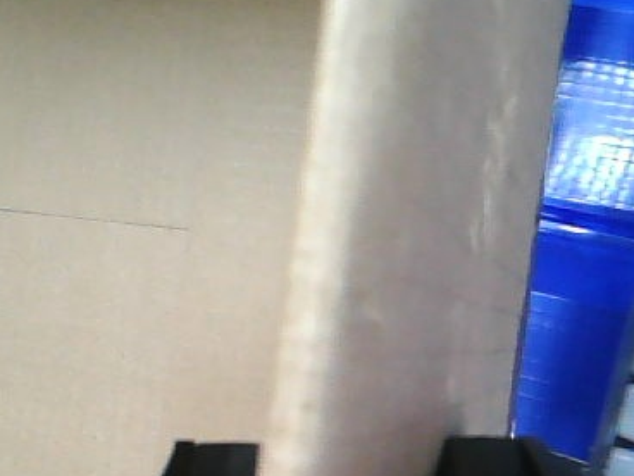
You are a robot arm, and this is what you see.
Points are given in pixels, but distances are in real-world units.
measured distance the spot at (x=261, y=430) to the spot at (x=59, y=430)	9 cm
line length the spot at (x=324, y=323) to the spot at (x=50, y=95)	33 cm
point-to-point distance the spot at (x=173, y=244)–the spot at (x=212, y=128)	5 cm
the spot at (x=50, y=95) farther than the spot at (x=324, y=323) by	30 cm
the spot at (x=212, y=128) depth from viewpoint	35 cm
camera-to-spot at (x=173, y=244) distance	35 cm
lens-to-spot at (x=261, y=430) distance	33 cm
shallower of the spot at (x=341, y=106) and the spot at (x=59, y=430)	The spot at (x=341, y=106)
